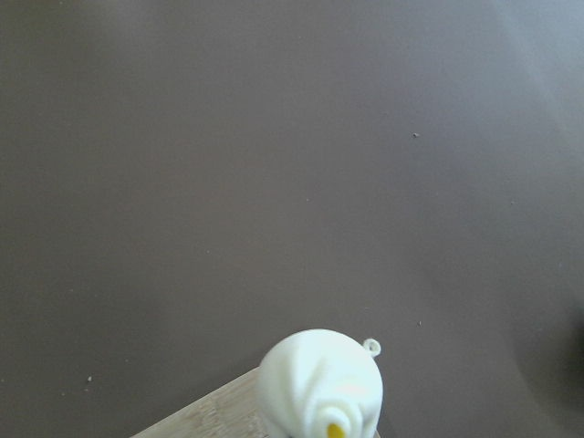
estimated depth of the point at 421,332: 30 cm.
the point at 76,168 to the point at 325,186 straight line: 16 cm.
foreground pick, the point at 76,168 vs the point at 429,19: The point at 76,168.
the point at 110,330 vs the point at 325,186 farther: The point at 325,186.
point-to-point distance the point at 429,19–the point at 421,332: 26 cm.
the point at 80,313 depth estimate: 25 cm.
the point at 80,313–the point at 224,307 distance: 8 cm.
